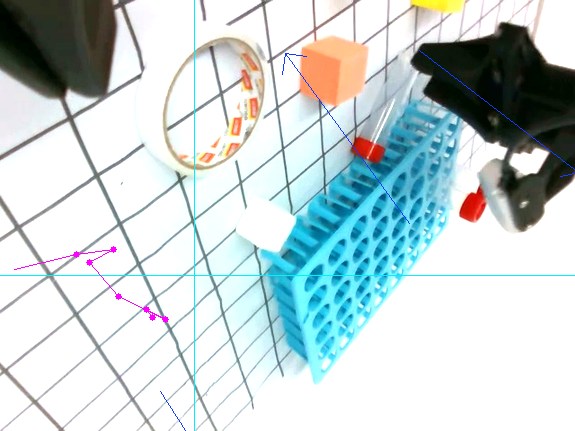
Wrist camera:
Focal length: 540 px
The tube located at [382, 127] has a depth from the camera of 19 in.
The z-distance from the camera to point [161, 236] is 13 in.
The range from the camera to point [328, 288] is 17 in.
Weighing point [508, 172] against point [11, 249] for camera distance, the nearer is point [11, 249].
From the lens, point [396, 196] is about 19 in away.
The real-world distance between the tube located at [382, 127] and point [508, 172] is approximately 6 in.
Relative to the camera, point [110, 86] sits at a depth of 10 in.
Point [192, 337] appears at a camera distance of 16 in.
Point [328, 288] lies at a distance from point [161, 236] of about 6 in.
